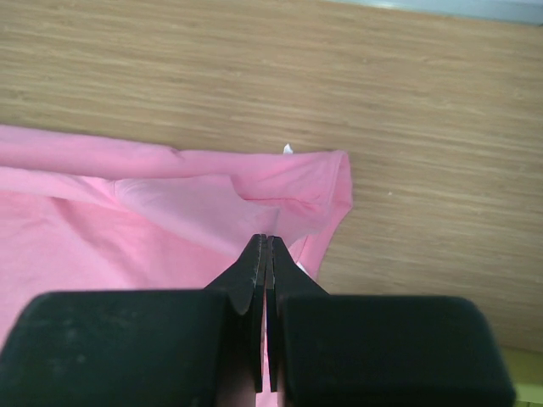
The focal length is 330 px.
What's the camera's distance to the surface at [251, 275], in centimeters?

9.5 cm

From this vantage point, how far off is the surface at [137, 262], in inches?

13.8 in

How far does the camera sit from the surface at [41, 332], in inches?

1.2 in

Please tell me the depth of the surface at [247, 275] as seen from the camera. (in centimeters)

9.4 cm

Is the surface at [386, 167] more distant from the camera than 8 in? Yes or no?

Yes

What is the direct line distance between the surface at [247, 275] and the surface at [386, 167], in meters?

0.297 m

